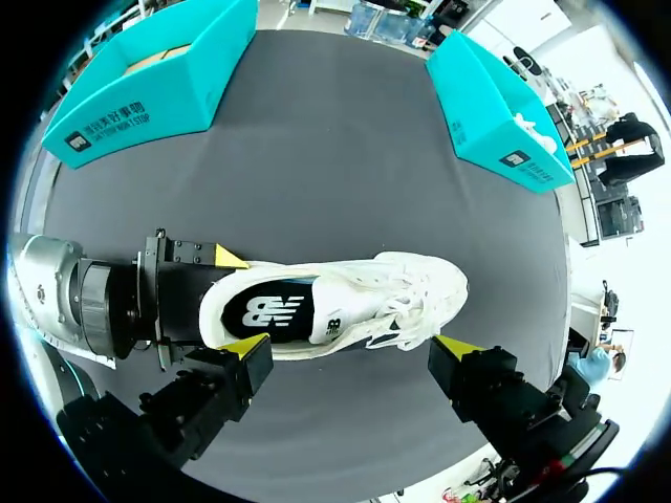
The camera is separated from the dark insole near column 267, row 310 by 0.192 m.
Comparing how far point column 349, row 432 and point column 453, row 123 are from the camera, the nearer is point column 349, row 432.
The z-distance from the camera to point column 213, row 297 is 0.128 m.
Point column 247, row 362 sits 0.078 m from the camera.
As the crow flies, point column 247, row 362 to the dark insole near column 267, row 310 is 0.119 m.
The camera is separated from point column 221, row 121 by 0.221 m.
From point column 453, row 123 to point column 213, row 297 it is 0.442 m.
Of the two, point column 245, row 236 and point column 492, row 171, the one nearest the camera is point column 245, row 236.
